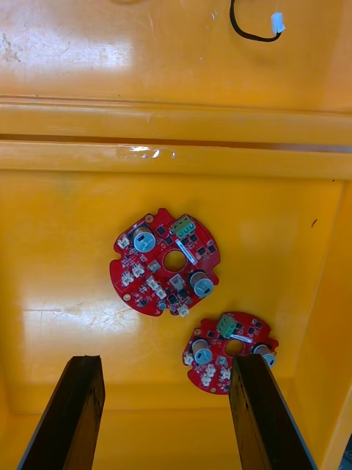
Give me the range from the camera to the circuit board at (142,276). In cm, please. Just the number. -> 23.7
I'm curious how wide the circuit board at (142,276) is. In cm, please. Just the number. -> 9.0
